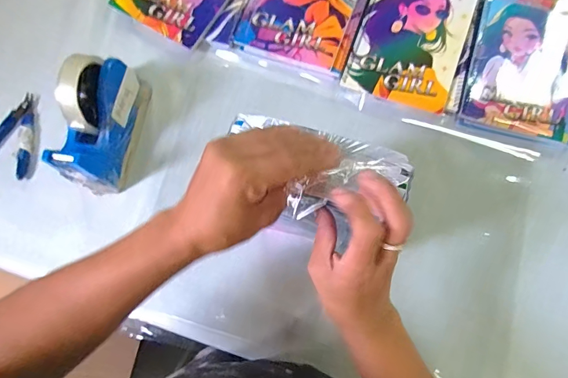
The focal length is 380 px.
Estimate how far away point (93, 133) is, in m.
0.442
